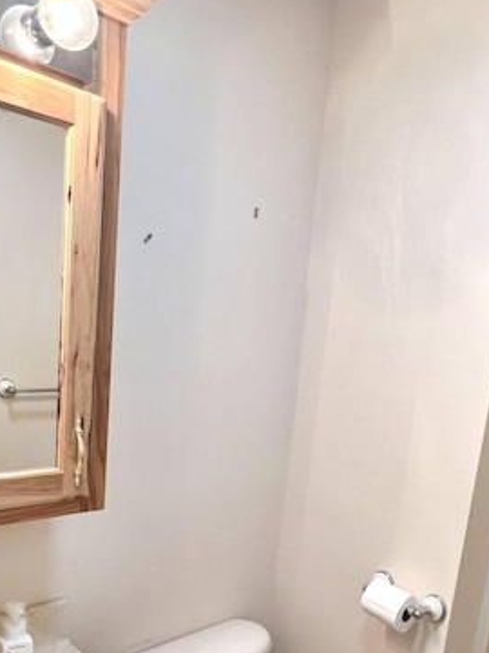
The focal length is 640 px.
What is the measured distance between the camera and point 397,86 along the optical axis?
1.60 metres

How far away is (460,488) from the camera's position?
4.47ft

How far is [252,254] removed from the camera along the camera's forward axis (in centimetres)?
162

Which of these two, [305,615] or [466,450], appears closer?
[466,450]

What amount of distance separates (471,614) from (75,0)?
4.78 feet

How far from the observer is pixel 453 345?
1.42 metres

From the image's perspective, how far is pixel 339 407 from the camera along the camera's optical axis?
64.9 inches

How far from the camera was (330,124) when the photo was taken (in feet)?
5.68

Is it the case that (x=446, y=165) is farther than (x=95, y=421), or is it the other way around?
(x=446, y=165)

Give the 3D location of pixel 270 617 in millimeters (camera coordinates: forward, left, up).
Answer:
(1758, -78, -871)

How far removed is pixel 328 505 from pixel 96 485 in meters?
0.68

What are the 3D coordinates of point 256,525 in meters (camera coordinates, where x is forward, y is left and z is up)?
(1.70, -0.03, -0.56)

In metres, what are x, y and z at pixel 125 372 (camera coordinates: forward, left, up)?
(1.41, 0.25, -0.12)

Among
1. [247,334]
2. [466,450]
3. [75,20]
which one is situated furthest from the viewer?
[247,334]

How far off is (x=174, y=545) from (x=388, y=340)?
0.73 meters

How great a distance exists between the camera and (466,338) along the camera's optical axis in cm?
140

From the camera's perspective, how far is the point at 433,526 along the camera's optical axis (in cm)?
140

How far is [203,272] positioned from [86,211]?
37 centimetres

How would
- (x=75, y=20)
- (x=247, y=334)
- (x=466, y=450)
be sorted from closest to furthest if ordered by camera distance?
(x=75, y=20) → (x=466, y=450) → (x=247, y=334)

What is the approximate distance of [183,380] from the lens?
59.3 inches

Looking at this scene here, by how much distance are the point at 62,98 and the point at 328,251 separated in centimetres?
76

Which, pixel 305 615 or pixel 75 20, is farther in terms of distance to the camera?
pixel 305 615

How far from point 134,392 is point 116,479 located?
20 cm
